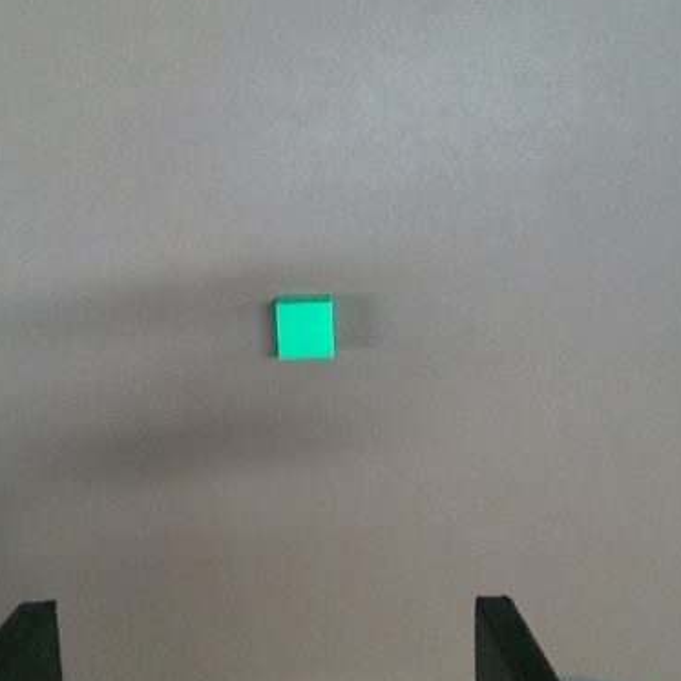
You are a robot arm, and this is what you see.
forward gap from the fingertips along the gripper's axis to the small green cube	289 millimetres
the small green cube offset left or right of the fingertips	right: 7 millimetres
